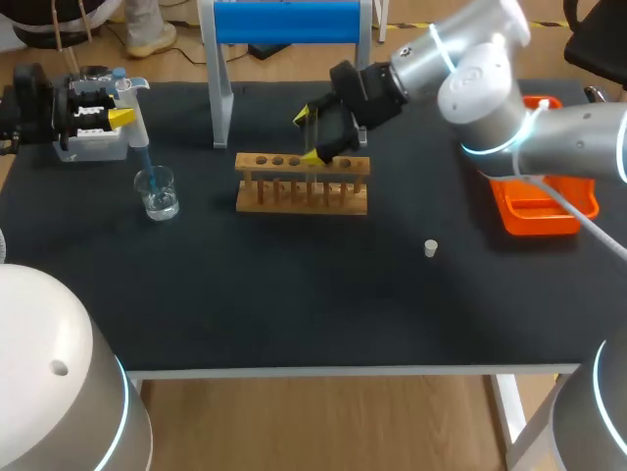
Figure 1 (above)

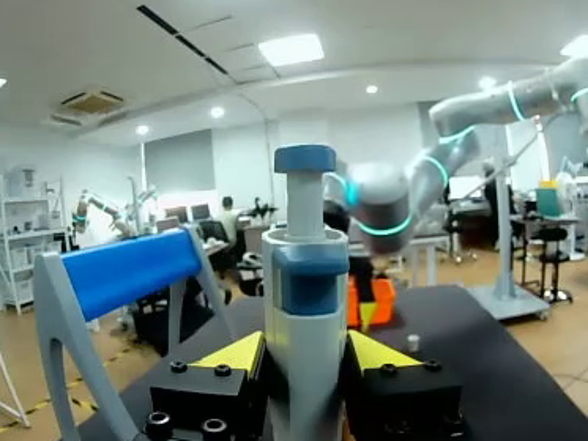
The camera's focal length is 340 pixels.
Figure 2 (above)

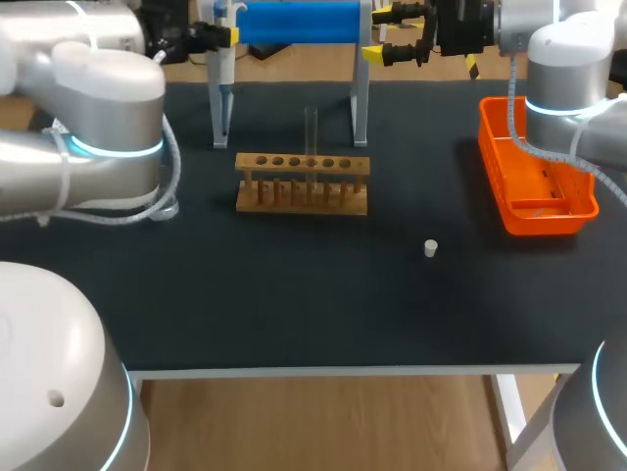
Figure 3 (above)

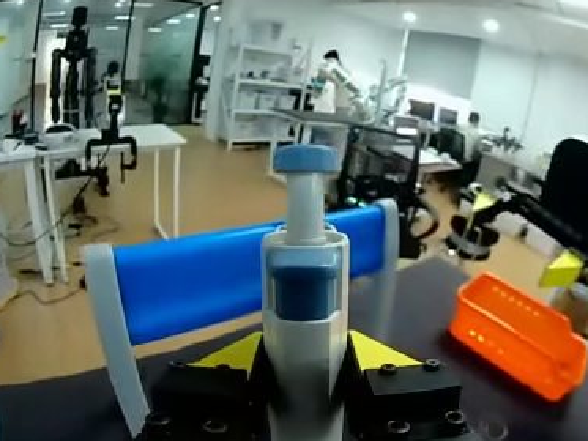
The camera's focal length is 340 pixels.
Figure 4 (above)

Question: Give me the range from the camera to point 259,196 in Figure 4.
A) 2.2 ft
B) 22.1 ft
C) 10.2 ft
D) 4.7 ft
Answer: C

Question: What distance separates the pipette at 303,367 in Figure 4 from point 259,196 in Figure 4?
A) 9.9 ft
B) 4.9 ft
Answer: A

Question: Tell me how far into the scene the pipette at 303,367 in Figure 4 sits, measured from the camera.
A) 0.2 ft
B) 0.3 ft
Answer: B

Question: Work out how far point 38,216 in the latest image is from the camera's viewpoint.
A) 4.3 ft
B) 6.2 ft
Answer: A

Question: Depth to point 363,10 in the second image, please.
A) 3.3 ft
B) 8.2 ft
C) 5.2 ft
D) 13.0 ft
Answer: B

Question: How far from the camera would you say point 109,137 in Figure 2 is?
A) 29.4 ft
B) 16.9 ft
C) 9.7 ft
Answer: B

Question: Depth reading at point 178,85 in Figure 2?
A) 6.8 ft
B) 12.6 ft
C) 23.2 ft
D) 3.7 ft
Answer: B

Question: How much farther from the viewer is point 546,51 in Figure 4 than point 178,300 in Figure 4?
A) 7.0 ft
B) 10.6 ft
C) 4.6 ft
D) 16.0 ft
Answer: B

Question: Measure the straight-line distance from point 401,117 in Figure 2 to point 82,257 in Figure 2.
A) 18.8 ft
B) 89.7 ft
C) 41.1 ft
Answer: A

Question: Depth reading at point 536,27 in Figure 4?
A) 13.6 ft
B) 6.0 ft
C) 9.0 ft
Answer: C

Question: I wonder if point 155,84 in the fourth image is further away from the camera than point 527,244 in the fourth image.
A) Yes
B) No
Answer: A

